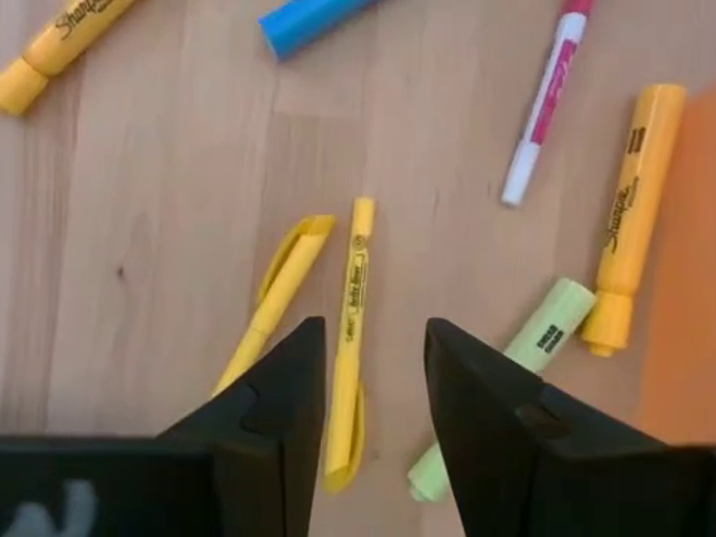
[request] Which direction word would guide someone correctly about where the thin yellow marker located at (x=348, y=322) is relative to the pale green highlighter located at (x=551, y=325), left or right?
[reply] Left
[request] From the camera's view, does putting your hand on the left side of the thin yellow marker located at (x=348, y=322) and pushing move the thin yellow marker located at (x=348, y=322) toward the pale green highlighter located at (x=551, y=325)?
[reply] Yes
